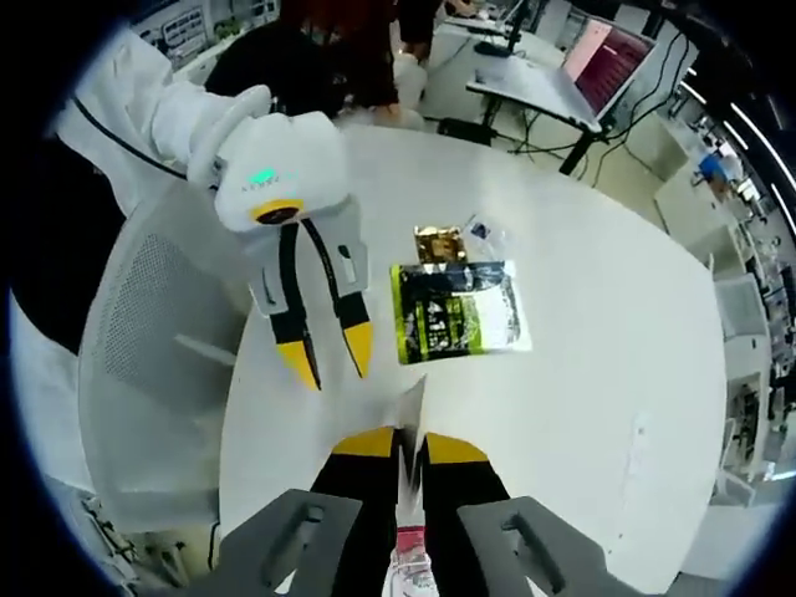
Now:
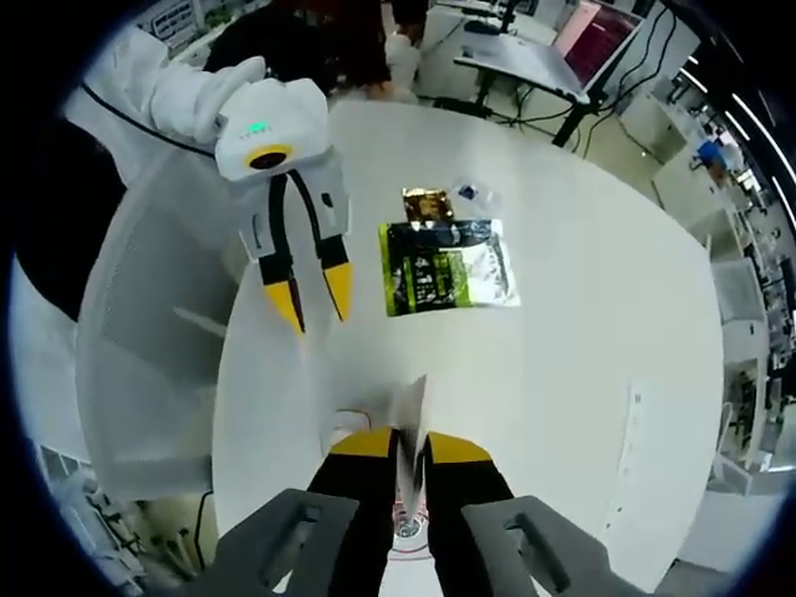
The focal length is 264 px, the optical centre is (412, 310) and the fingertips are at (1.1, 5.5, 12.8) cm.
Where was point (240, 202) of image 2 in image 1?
[247, 251]
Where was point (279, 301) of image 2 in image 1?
[293, 359]
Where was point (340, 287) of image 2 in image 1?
[360, 348]
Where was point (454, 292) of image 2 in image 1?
[467, 339]
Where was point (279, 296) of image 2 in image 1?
[293, 354]
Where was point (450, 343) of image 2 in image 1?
[463, 388]
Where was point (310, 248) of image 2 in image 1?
[326, 303]
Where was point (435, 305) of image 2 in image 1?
[447, 352]
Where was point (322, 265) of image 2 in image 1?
[341, 324]
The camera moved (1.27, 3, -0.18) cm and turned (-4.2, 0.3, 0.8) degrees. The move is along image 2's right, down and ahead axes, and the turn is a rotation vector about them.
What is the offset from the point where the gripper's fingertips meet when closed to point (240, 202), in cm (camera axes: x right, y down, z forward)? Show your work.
Match in image 1: (247, 251)
Lens distortion: too large to triangulate
Depth ≈ 15.5 cm
Right of the camera ≈ -12.9 cm
Down from the camera ≈ -8.2 cm
Offset = (right, down, depth) − fingertips = (-12.9, -8.2, 15.5) − (1.1, 5.5, 12.8) = (-14.0, -13.7, 2.7) cm
Is that point where the fingertips would close? no
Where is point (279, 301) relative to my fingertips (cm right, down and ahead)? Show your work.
Match in image 1: (293, 359)
Lens distortion: too large to triangulate
Depth ≈ 18.7 cm
Right of the camera ≈ -10.3 cm
Down from the camera ≈ -0.7 cm
Offset = (right, down, depth) − fingertips = (-10.3, -0.7, 18.7) − (1.1, 5.5, 12.8) = (-11.4, -6.2, 5.9) cm
Is that point where the fingertips would close? no
